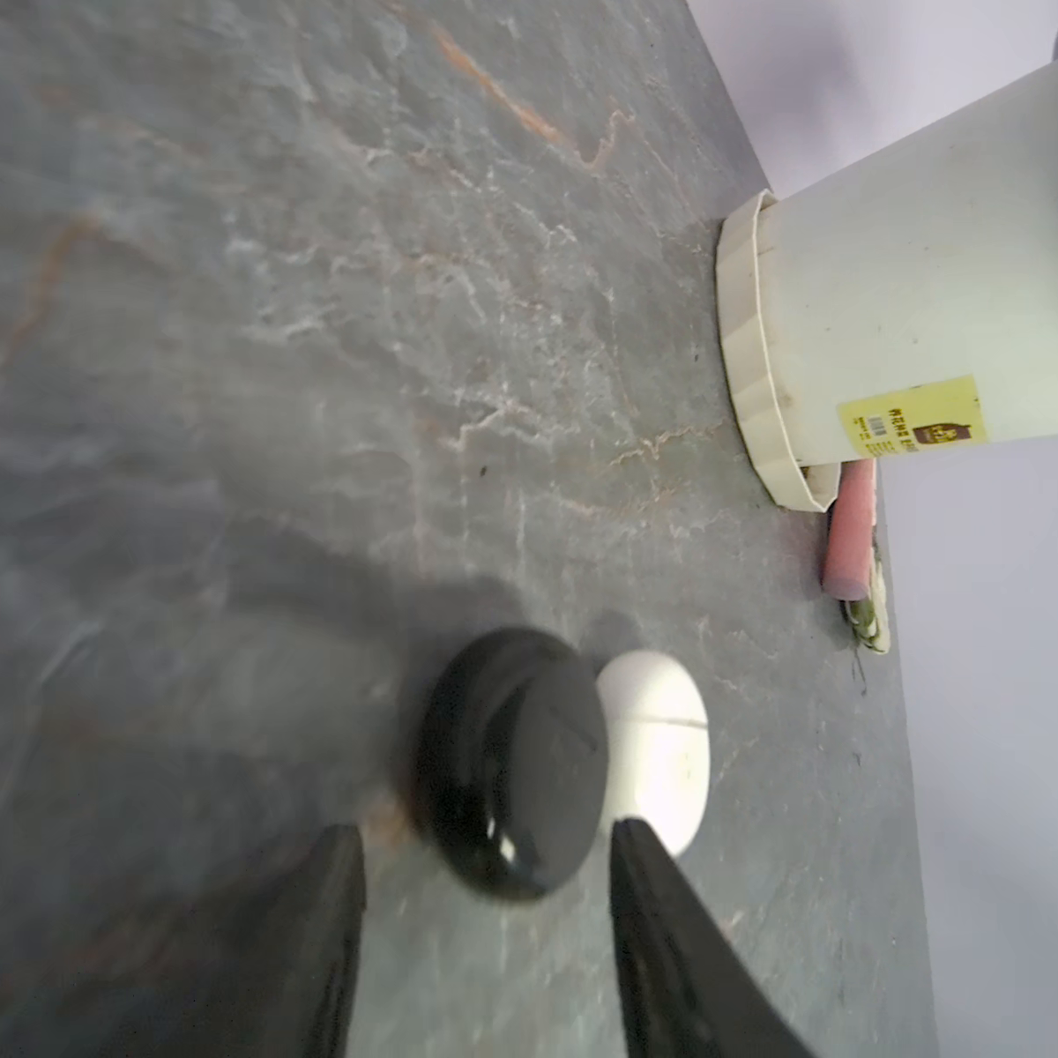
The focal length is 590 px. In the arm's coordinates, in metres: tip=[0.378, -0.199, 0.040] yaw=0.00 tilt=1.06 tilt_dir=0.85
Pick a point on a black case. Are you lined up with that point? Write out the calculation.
Black case: at (511, 760)
Where the gripper would land if lowered straight down: (387, 837)
Error right in the picture: about 0.012 m
Error up in the picture: about 0.012 m
Picture right, in the arm's axes = (cos(yaw), sin(yaw)) = (cos(0.00), sin(0.00)) = (1.000, 0.000)
Picture up, in the arm's axes = (-sin(yaw), cos(yaw)) = (0.000, 1.000)
Move = error right * picture right + error up * picture up = 0.012 * (1.000, 0.000) + 0.012 * (0.000, 1.000) = (0.012, 0.012) m
Target = tip + move = (0.378, -0.199) + (0.012, 0.012) = (0.390, -0.187) m
Distance to move = sqrt(0.012^2 + 0.012^2) = 0.017 m
Lined up (within 0.02 m)? 0.017 < 0.02, so yes
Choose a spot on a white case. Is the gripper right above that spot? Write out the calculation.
White case: at (658, 747)
Where the gripper would land if lowered straight down: (387, 837)
Error right in the picture: about 0.070 m
Error up in the picture: about 0.010 m
Picture right, in the arm's axes = (cos(yaw), sin(yaw)) = (cos(0.00), sin(0.00)) = (1.000, 0.000)
Picture up, in the arm's axes = (-sin(yaw), cos(yaw)) = (0.000, 1.000)
Move = error right * picture right + error up * picture up = 0.070 * (1.000, 0.000) + 0.010 * (0.000, 1.000) = (0.070, 0.010) m
Target = tip + move = (0.378, -0.199) + (0.070, 0.010) = (0.448, -0.189) m
Distance to move = sqrt(0.070^2 + 0.010^2) = 0.071 m
Lined up (within 0.02 m)? 0.071 >= 0.02, so no
